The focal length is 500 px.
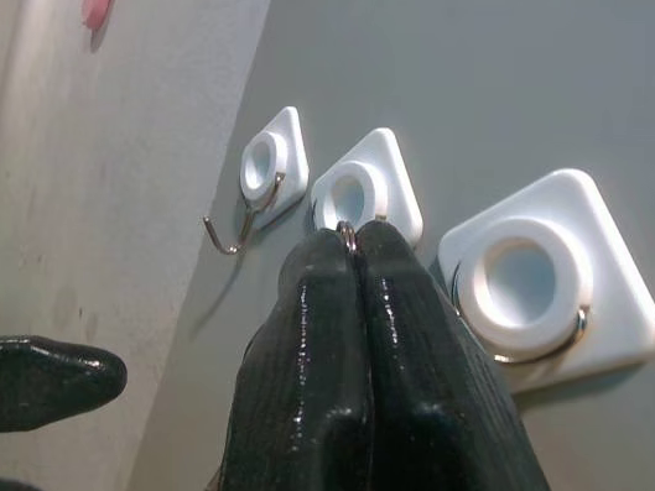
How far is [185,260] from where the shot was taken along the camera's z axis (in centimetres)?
26.9

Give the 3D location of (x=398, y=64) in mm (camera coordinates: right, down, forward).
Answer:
(21, -54, 150)

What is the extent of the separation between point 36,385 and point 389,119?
0.141 meters

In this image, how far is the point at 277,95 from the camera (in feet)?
0.684

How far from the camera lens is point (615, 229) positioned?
9.4cm

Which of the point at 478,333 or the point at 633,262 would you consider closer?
the point at 633,262

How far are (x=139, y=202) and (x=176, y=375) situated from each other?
0.148 metres

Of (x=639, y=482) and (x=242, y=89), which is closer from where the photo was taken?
(x=639, y=482)

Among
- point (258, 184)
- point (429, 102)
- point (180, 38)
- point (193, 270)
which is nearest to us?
point (429, 102)

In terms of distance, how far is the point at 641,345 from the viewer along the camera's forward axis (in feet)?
0.296

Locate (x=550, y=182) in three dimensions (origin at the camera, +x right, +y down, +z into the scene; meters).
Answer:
(0.045, -0.013, 0.104)

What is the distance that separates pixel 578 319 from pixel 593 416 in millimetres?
18

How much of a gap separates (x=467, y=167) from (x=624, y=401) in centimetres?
6.0

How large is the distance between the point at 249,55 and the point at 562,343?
0.200m

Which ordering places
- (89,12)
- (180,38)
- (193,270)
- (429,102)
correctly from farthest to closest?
1. (89,12)
2. (180,38)
3. (193,270)
4. (429,102)

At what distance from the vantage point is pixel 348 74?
0.169 metres

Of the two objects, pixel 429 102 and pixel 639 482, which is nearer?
pixel 639 482

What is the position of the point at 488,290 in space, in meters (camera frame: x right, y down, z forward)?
(0.036, 0.010, 0.114)

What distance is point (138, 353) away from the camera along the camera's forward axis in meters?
0.307

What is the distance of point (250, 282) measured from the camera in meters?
0.205

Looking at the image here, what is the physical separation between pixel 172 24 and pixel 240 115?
16.3 cm

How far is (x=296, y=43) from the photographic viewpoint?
0.204 metres

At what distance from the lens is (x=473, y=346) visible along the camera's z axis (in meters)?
0.068
